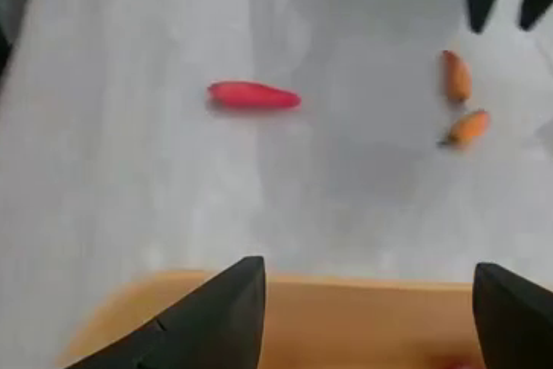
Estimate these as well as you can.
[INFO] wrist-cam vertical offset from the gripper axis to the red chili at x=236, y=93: 0.7 cm up
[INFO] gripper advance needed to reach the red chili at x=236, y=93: 20.5 cm
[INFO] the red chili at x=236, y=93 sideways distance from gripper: 6.6 cm left
